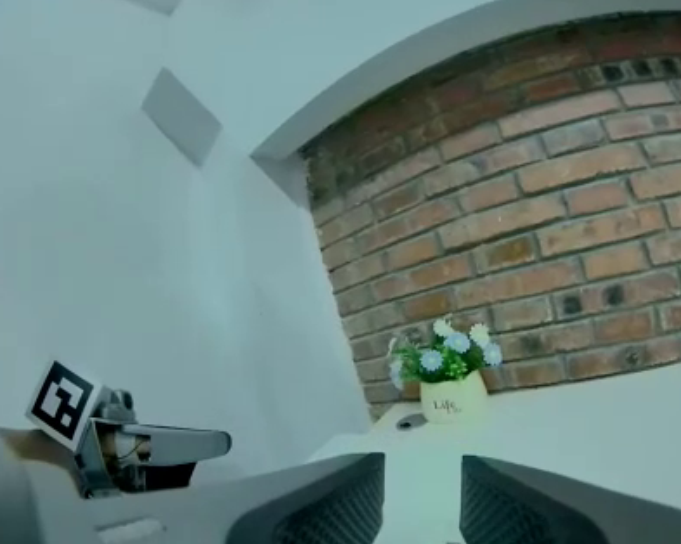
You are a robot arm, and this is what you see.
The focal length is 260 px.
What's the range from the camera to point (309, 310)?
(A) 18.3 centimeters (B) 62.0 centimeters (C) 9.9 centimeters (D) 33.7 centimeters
B
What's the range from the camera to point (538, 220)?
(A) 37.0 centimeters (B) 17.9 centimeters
A
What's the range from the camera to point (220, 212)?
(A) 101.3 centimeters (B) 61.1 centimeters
B
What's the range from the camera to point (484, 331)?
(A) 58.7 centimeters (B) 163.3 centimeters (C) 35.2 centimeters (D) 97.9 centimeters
C
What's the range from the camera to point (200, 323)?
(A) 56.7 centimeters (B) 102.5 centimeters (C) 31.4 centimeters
A
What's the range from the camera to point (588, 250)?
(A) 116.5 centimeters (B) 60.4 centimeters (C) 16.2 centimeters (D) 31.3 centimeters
D
